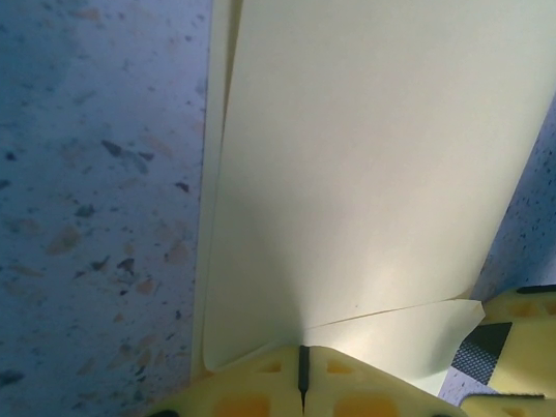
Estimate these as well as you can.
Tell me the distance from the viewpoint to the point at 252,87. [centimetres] 6.2 centimetres
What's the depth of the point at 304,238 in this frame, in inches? 3.2 inches
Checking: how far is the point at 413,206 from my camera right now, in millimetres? 99 millimetres
